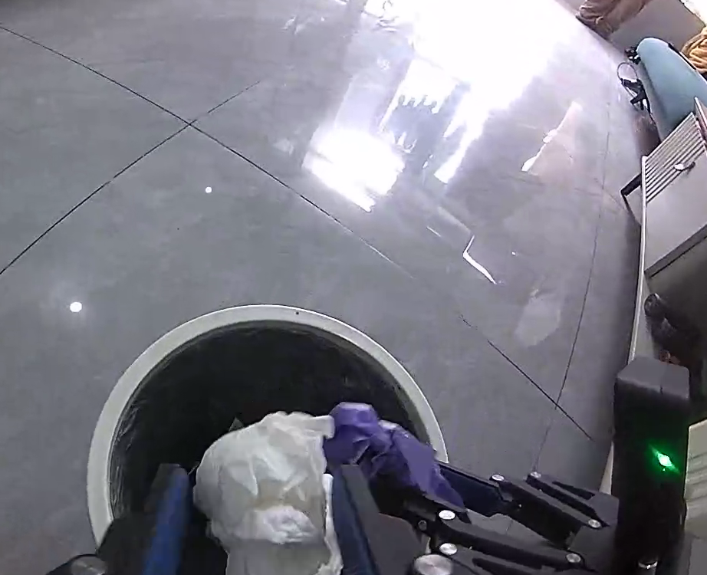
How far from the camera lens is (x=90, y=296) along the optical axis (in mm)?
544

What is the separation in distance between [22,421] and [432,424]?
0.455 m

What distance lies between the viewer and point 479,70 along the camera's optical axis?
1299 mm

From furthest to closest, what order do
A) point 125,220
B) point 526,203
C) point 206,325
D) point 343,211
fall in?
1. point 526,203
2. point 343,211
3. point 125,220
4. point 206,325

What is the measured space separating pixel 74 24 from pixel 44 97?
30.0cm

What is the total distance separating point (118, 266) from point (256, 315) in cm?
35.8

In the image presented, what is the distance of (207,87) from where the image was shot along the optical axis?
82.5cm

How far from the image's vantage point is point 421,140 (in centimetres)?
96.7

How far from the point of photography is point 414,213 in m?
0.836

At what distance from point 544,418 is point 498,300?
8.56 inches

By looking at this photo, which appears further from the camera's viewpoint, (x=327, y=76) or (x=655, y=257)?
(x=327, y=76)

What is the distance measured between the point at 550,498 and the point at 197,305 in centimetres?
50.0

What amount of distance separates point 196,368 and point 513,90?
1359mm

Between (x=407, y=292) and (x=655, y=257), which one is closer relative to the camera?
(x=407, y=292)

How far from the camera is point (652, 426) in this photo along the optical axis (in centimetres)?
12.1

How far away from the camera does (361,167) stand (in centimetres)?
84.7

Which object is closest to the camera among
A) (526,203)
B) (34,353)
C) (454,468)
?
(454,468)

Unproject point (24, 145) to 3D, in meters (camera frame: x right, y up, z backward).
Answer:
(-0.523, 0.262, -0.622)

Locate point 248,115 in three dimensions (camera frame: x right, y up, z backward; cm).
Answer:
(-18.0, 32.2, -81.8)

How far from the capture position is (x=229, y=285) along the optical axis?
0.627 m

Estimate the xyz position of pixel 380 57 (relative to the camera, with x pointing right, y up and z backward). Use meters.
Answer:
(0.093, 0.587, -1.109)

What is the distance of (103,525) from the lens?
0.719 feet
